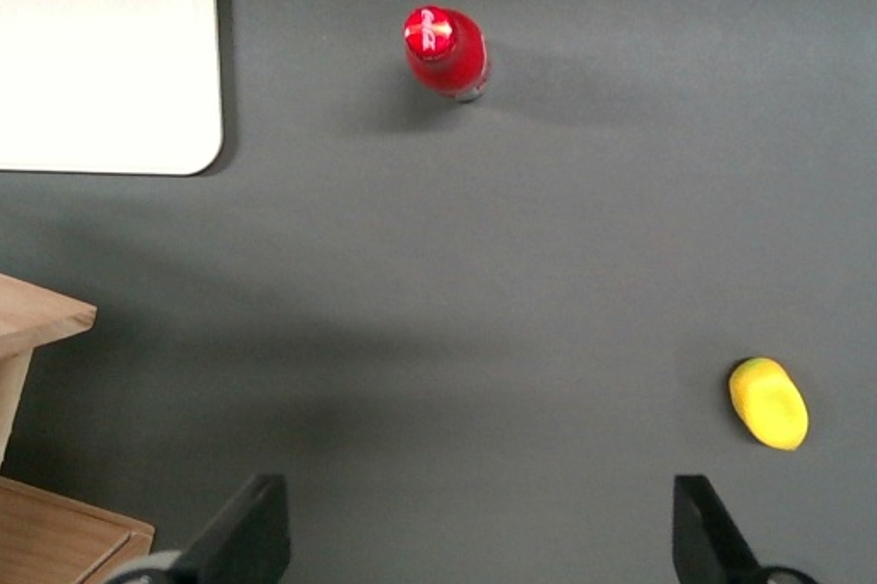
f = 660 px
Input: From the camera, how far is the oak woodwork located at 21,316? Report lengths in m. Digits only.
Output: 0.369
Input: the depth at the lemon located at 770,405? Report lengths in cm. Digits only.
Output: 54.4
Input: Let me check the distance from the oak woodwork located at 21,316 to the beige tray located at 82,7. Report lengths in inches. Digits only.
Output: 11.8
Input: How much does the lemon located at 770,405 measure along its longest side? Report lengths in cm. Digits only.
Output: 8.4
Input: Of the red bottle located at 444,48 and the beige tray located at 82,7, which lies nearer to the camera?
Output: red bottle
